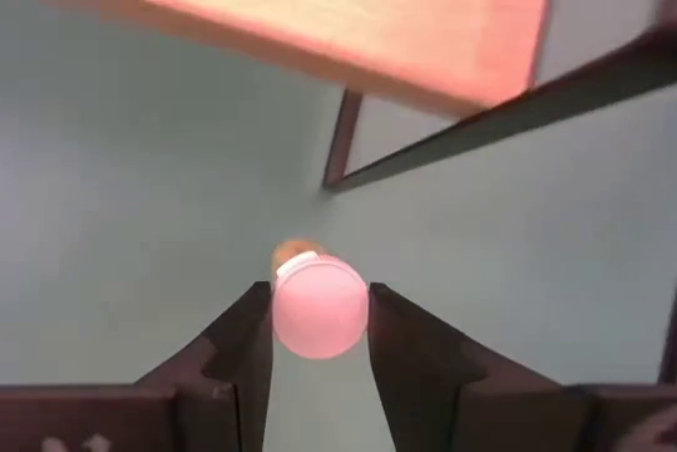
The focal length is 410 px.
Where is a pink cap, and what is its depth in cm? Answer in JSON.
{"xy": [319, 308], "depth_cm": 10.1}
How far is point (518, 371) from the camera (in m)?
0.063
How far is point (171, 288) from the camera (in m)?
0.207
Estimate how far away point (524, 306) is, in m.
0.233
